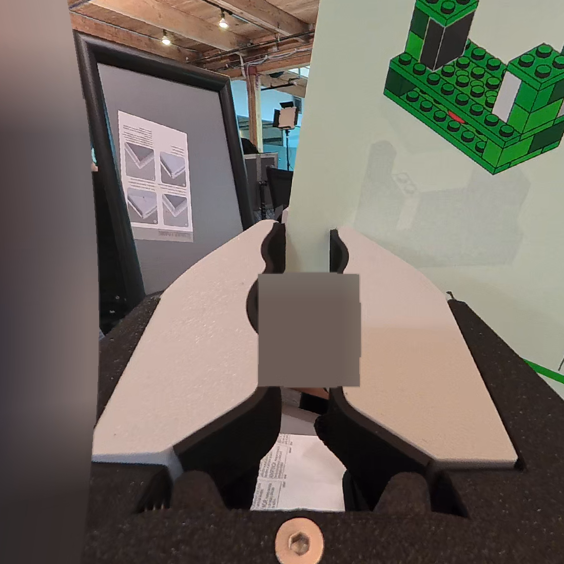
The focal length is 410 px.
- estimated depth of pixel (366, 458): 72 millimetres
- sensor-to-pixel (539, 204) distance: 110 millimetres
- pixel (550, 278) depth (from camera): 113 millimetres
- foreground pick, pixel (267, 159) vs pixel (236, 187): pixel (236, 187)
